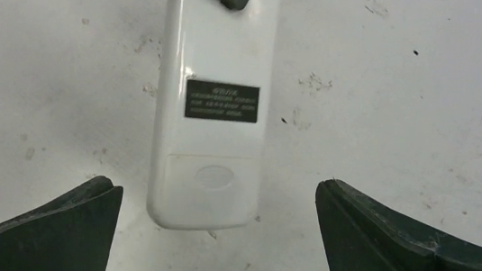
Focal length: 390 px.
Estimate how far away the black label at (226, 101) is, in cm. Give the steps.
Real size ≈ 3.4 cm
Edge pixels: (186, 98), (258, 104)
Size in the image = sqrt((258 - 186)^2 + (104 - 98)^2) = 72 px
Depth = focal length * real size / size in the image = 390 * 3.4 / 72 = 18.4 cm
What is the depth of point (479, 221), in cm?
40.1
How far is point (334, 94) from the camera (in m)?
0.42
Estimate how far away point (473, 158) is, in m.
0.42
